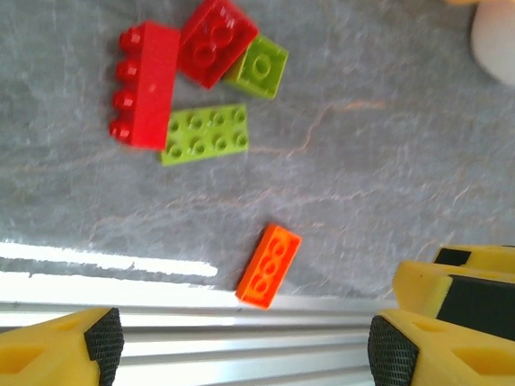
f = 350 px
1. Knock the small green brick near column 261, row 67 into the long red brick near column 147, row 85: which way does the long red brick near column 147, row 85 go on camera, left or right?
left
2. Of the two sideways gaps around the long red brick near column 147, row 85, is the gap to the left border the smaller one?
yes
